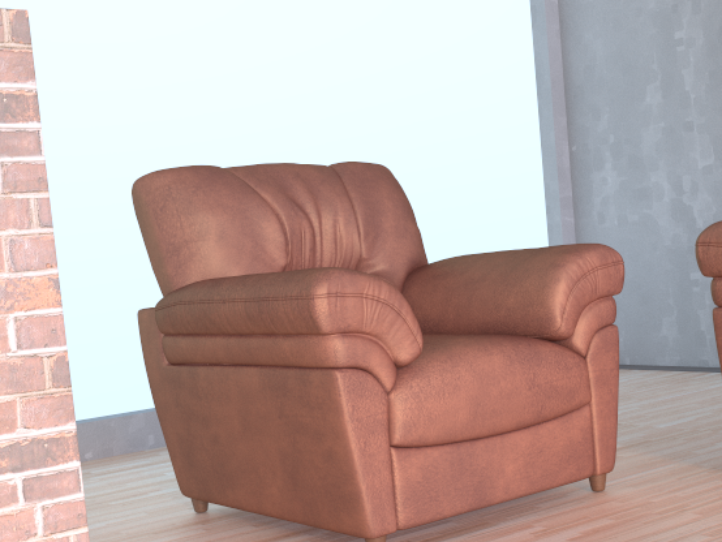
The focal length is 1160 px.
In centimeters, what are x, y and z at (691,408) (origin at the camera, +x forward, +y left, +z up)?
(405, -118, -49)

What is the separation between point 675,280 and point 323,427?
311 centimetres

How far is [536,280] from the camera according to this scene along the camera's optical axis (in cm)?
281

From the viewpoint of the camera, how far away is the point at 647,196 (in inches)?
207

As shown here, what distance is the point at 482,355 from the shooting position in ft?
8.53

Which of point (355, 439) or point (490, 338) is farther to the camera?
point (490, 338)

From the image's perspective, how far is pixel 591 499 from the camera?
278 centimetres

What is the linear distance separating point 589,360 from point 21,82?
5.10 feet

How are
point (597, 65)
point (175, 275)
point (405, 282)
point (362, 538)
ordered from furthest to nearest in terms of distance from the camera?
point (597, 65), point (405, 282), point (175, 275), point (362, 538)

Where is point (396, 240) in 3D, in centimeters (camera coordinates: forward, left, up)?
(328, -10, 9)

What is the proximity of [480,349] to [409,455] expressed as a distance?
0.31 meters

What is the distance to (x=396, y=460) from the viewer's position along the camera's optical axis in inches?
96.2

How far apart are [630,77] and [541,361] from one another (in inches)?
115

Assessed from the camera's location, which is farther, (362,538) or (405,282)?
(405,282)

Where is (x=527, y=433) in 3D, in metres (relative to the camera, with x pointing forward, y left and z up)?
(2.68, -0.39, -0.38)

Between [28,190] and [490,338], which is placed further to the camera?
[490,338]

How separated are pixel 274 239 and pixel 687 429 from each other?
152 centimetres

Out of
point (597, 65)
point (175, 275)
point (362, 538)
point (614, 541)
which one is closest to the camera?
point (614, 541)

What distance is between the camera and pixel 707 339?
5026 mm

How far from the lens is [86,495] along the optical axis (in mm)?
3479

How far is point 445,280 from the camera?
10.2 feet

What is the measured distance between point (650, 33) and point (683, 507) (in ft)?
10.1

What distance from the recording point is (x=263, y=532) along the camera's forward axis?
9.10 feet
